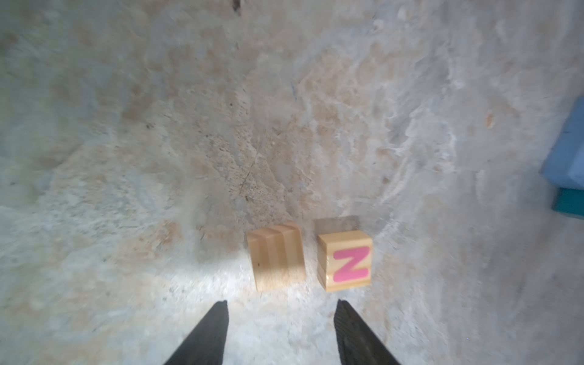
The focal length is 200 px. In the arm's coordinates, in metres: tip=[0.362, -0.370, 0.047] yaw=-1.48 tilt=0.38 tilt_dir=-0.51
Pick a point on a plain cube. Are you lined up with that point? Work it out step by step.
Plain cube: pixel (277, 255)
Spot straight below the gripper: (272, 285)
Error right in the picture ≈ 0.002 m
Error up in the picture ≈ 0.016 m
Picture right, in the arm's axes = (cos(yaw), sin(yaw)) = (cos(-1.48), sin(-1.48)) = (0.091, -0.996)
Picture up, in the arm's axes = (-sin(yaw), cos(yaw)) = (0.996, 0.091)
Move = error right × picture right + error up × picture up = 0.002 × (0.091, -0.996) + 0.016 × (0.996, 0.091) = (0.016, -0.001) m
New position = tip + move = (0.362, -0.370) + (0.016, -0.001) = (0.378, -0.371) m
Length of the move = √(0.016² + (-0.001)²) = 0.016 m
Lined up (within 0.02 m)? 0.016 < 0.02, so yes
